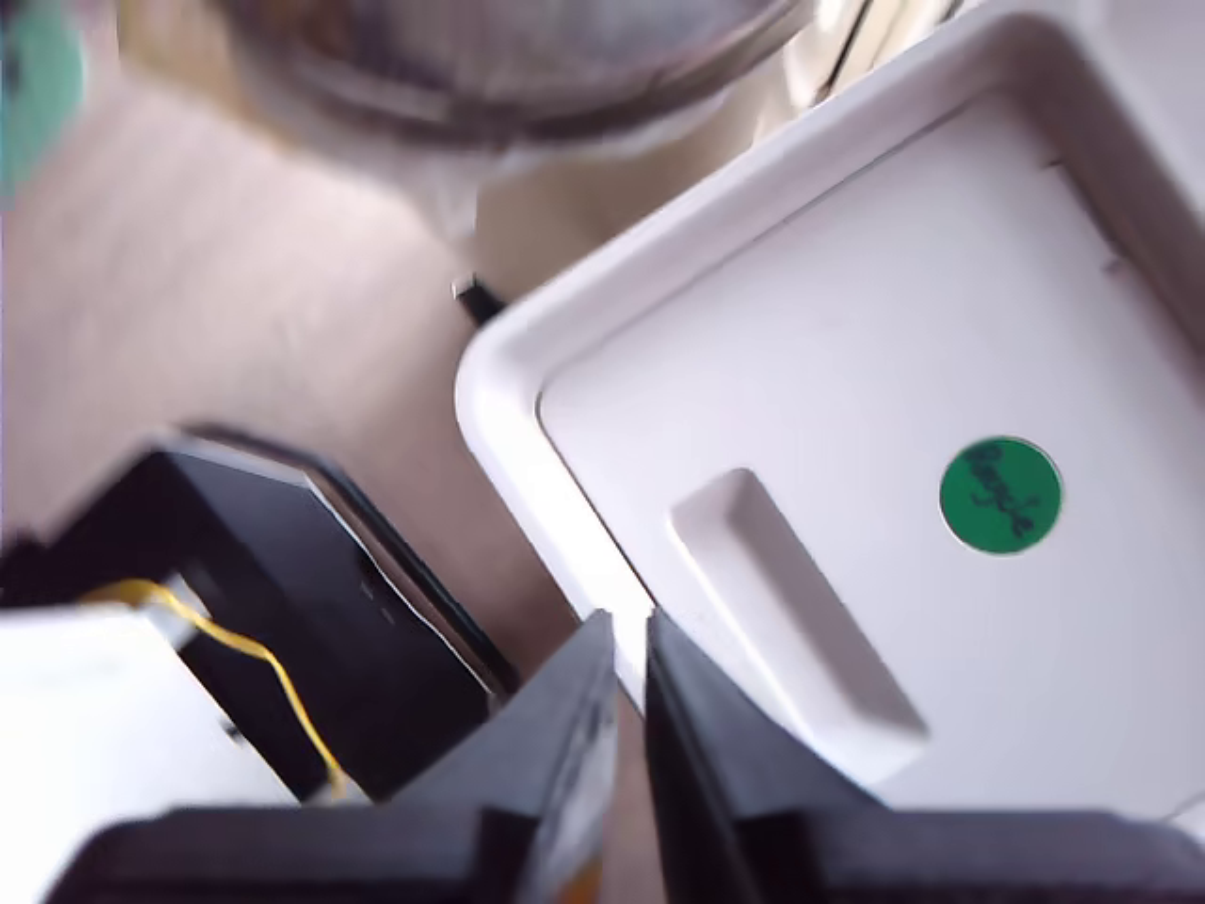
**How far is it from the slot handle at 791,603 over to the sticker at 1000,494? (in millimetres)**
70 mm

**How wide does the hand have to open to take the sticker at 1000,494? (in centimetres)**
3.5 cm

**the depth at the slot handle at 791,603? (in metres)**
0.261 m

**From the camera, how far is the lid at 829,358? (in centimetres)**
25.9 cm

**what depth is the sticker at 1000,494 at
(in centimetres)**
25.6 cm

